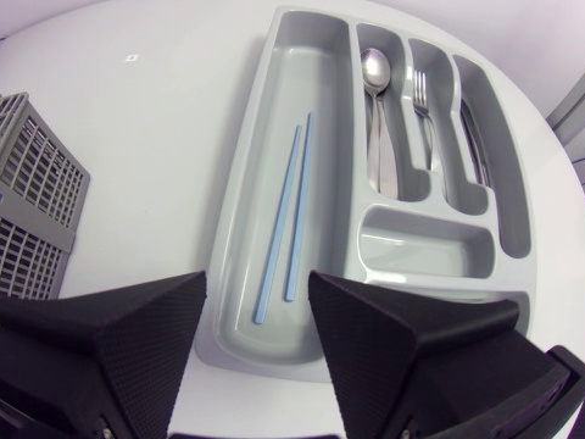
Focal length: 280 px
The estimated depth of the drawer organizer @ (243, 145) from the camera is eighteen centimetres.
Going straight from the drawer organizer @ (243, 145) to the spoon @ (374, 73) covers nineteen centimetres.
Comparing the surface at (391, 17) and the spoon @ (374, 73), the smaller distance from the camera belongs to the spoon @ (374, 73).
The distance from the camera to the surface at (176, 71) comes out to twenty-seven centimetres.
